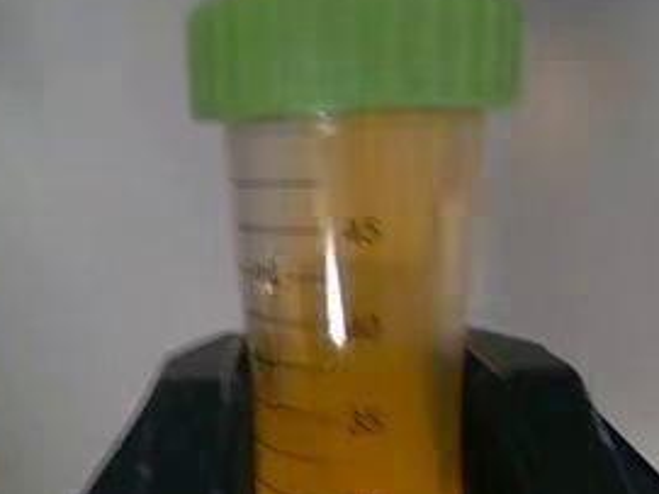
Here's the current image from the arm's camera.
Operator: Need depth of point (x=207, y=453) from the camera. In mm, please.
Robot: 76 millimeters
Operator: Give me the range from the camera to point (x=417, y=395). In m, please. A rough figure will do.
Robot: 0.09 meters
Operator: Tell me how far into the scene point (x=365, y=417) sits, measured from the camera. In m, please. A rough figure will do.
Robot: 0.09 meters
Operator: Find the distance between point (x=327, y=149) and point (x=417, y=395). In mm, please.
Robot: 25 millimeters
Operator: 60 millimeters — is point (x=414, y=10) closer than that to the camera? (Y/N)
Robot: N
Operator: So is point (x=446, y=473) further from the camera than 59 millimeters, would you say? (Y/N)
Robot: Y
